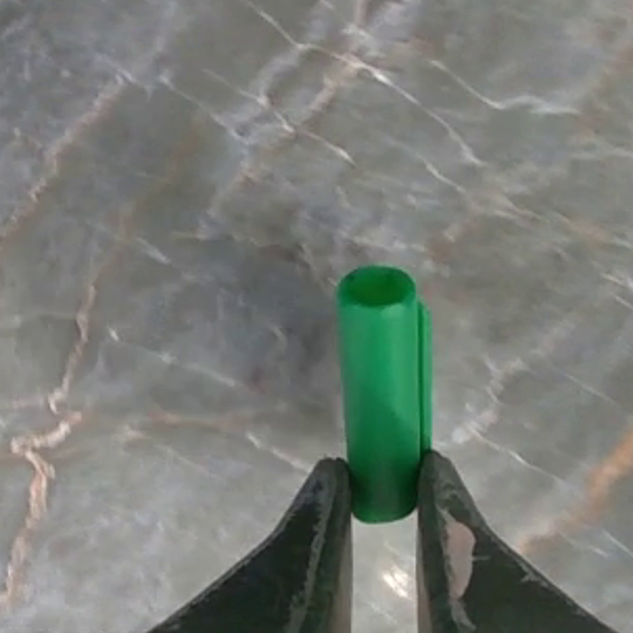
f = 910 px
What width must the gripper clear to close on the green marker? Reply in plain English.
The green marker: about 1.2 cm.
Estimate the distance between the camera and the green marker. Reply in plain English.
About 11.9 cm.
